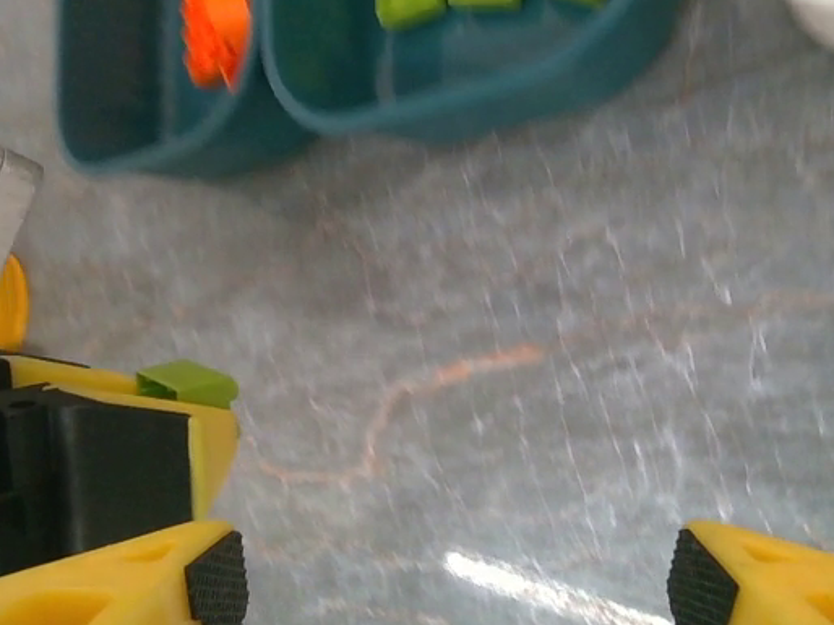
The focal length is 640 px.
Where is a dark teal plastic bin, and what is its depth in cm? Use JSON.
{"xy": [568, 72], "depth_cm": 19.9}
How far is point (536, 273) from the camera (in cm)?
26.1
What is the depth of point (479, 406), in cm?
27.2
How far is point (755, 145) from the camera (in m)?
0.22
